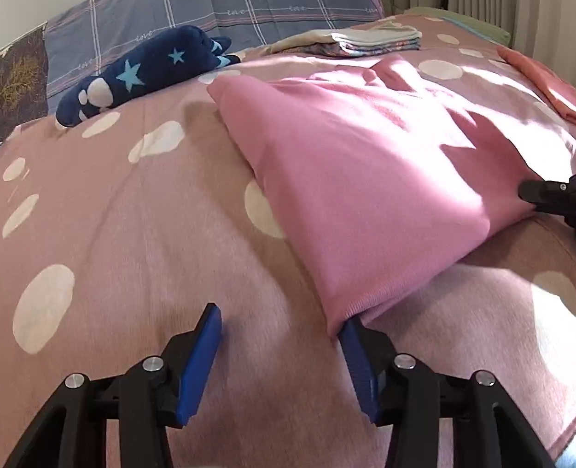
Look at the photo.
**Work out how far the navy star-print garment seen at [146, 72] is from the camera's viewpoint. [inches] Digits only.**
14.4

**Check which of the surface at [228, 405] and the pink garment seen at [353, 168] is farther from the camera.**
pink garment seen at [353, 168]

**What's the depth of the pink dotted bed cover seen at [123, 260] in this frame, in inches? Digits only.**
6.0

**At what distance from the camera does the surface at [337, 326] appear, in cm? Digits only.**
10.9

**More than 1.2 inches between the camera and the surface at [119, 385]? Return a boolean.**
true

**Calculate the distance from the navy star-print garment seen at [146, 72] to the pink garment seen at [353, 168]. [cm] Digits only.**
41.0

